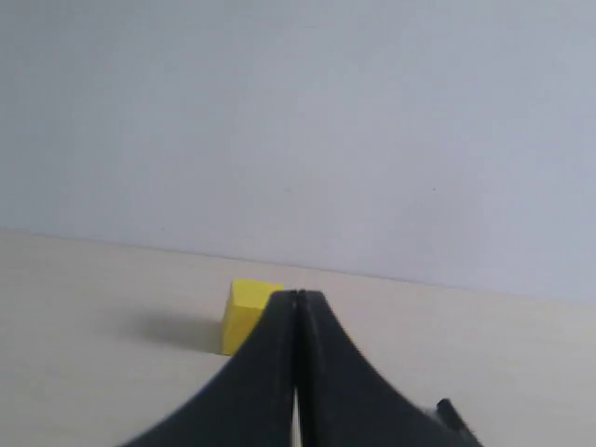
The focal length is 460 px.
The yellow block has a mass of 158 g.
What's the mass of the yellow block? The yellow block's mass is 158 g.
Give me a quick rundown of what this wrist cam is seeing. A yellow block sits on a pale, light-coloured surface with a plain bluish-grey wall or panel behind it. A dark pointed shape, probably part of the gripper, sticks up from the bottom centre and partly overlaps the block. Another dark piece with some grey next to it shows at the lower right.
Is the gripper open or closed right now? I can't tell for sure from this view, since the dark parts at the bottom don't clearly show the jaw state.
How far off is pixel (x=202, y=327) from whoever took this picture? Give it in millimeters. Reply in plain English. 520 millimeters from the camera.
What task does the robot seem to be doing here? Possibly reaching for the yellow block.
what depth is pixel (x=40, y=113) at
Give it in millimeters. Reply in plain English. It's about 578 millimeters away.
